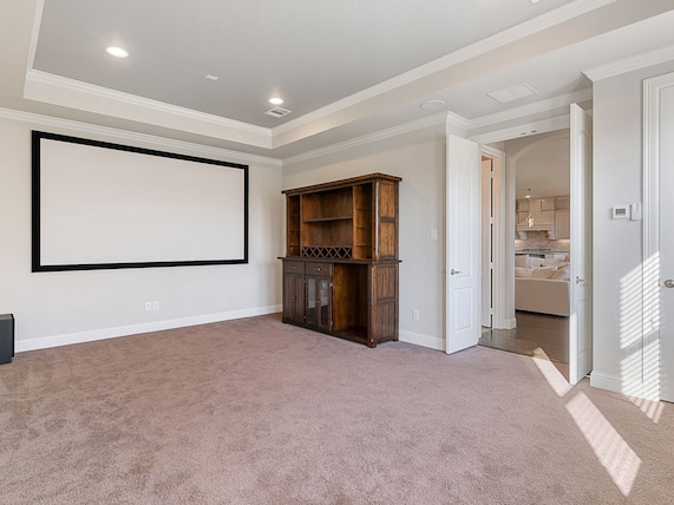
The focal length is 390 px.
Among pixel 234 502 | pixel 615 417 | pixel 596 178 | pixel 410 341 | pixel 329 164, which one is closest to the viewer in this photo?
pixel 234 502

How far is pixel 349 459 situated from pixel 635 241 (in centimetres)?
264

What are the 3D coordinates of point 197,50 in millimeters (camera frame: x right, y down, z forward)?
(-1190, -1728, 3351)

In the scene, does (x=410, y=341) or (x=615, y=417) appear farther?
(x=410, y=341)

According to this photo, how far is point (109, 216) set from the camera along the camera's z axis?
4.78 meters

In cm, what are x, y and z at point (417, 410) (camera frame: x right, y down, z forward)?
(56, 111, 278)

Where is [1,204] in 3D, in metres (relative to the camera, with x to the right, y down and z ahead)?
(-3.54, -0.50, 4.12)

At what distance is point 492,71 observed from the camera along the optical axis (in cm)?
322

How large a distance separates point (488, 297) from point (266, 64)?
13.5 feet

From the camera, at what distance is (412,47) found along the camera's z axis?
3.34 meters

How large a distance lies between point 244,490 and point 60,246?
3939mm

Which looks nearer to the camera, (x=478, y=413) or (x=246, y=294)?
(x=478, y=413)

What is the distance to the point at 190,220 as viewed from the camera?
5.50m

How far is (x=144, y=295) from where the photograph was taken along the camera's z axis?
511cm

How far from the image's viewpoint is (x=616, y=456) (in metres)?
2.18

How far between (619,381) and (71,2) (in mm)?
4860

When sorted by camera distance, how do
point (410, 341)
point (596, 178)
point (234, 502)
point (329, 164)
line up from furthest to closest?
point (329, 164) → point (410, 341) → point (596, 178) → point (234, 502)

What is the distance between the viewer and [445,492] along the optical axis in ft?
6.13

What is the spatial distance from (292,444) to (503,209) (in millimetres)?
4463

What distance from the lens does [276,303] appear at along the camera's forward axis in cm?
658

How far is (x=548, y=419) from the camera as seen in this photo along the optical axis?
2.64 meters

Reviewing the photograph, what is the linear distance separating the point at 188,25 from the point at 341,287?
3.26 metres

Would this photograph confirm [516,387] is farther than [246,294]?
No
